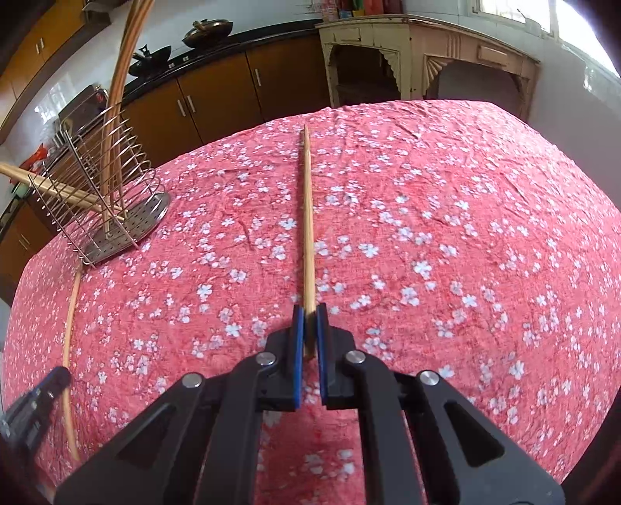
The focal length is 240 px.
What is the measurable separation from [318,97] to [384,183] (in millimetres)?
1276

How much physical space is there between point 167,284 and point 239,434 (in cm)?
14.3

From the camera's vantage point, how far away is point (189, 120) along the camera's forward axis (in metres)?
1.01

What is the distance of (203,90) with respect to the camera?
0.92 m

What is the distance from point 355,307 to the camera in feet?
0.42

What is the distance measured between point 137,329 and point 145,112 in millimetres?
1308

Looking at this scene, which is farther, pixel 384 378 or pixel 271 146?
pixel 271 146

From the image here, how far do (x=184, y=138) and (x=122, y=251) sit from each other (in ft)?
3.94

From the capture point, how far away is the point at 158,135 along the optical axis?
39.33 inches

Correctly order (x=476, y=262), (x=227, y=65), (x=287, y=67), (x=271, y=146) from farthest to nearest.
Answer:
(x=287, y=67) > (x=227, y=65) > (x=271, y=146) > (x=476, y=262)

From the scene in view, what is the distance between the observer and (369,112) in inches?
11.49

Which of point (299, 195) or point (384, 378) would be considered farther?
point (299, 195)

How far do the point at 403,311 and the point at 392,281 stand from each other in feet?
0.07

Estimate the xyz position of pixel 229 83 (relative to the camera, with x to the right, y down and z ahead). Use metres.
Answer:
(-0.413, -0.871, 0.943)

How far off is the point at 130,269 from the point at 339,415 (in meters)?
0.20

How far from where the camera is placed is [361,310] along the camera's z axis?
0.13 m

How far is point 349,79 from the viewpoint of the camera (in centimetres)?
100.6

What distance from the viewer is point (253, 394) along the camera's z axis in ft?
0.20

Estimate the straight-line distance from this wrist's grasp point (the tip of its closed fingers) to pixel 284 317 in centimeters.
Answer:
1.5

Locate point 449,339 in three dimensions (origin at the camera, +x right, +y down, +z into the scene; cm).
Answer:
(7.5, 4.6, 10.7)

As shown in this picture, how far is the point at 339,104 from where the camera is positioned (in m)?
1.11

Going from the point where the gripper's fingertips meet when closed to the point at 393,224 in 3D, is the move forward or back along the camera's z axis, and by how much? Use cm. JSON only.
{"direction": "forward", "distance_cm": 3.0}

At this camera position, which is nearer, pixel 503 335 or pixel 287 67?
pixel 503 335

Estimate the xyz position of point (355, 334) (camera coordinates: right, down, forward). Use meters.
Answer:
(0.024, 0.042, 0.119)

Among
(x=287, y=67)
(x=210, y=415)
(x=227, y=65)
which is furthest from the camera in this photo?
(x=287, y=67)

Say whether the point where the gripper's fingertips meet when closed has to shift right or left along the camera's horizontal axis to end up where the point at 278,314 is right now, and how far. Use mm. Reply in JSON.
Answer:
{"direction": "left", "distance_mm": 19}

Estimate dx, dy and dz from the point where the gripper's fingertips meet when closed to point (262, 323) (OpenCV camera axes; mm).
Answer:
(-28, 3, 0)
